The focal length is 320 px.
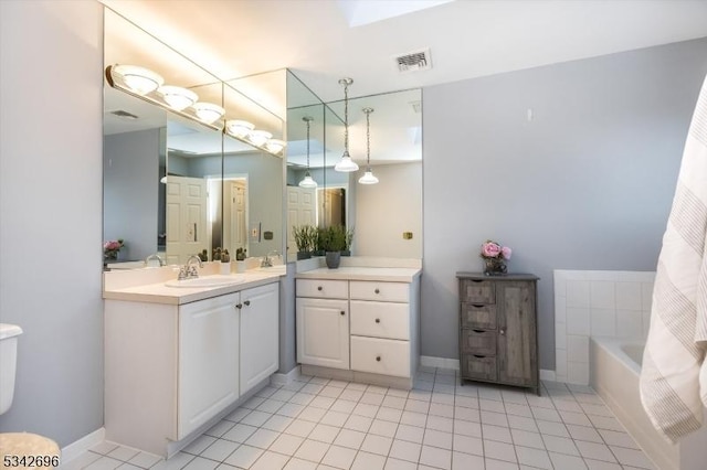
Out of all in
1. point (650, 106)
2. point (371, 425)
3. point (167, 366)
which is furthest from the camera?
point (650, 106)

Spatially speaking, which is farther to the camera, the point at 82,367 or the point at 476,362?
the point at 476,362

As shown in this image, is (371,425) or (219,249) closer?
(371,425)

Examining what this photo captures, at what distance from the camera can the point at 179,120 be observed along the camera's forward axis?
2.33 m

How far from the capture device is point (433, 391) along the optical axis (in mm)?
2404

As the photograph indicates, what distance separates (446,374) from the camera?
269cm

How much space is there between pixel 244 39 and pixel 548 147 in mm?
2429

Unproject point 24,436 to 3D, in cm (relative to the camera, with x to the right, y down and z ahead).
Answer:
(-107, 65, 103)

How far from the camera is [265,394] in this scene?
2363mm

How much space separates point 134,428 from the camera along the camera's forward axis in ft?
5.62

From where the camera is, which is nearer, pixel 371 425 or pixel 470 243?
pixel 371 425

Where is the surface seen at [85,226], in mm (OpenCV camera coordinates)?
(-1448, -45, 1713)

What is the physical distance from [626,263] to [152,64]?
3.68 meters

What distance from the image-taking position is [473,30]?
6.78 ft

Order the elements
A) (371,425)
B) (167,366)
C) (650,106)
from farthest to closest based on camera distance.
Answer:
(650,106), (371,425), (167,366)

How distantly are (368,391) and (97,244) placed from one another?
6.63ft

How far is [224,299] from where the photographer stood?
77.6 inches

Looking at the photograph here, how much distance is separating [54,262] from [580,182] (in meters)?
3.42

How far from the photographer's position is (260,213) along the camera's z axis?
2811mm

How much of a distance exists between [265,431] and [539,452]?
60.1 inches

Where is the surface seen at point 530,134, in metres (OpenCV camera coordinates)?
(1.45, -0.83, 2.60)

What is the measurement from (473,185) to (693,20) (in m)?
1.65

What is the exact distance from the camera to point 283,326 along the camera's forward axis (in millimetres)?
2555
